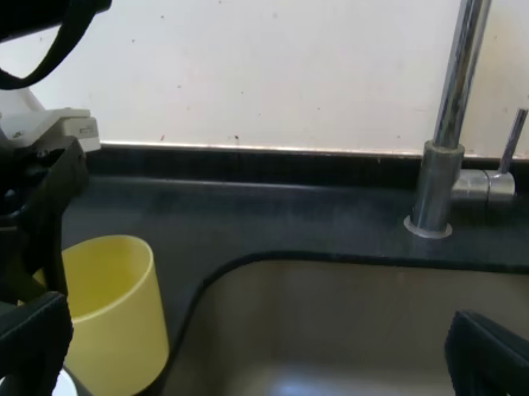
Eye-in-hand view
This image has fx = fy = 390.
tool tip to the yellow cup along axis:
77 mm.
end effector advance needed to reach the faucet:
262 mm.
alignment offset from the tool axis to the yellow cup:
Left: 83 mm / down: 115 mm.
